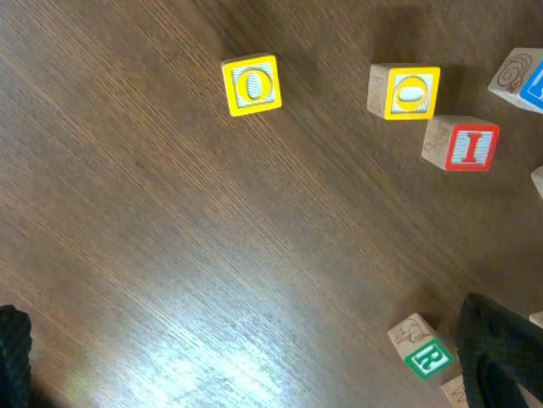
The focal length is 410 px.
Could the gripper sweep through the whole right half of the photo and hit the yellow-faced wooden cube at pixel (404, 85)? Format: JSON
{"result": "yes"}
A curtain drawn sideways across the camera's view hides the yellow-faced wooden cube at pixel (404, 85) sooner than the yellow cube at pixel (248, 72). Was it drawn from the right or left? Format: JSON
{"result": "right"}
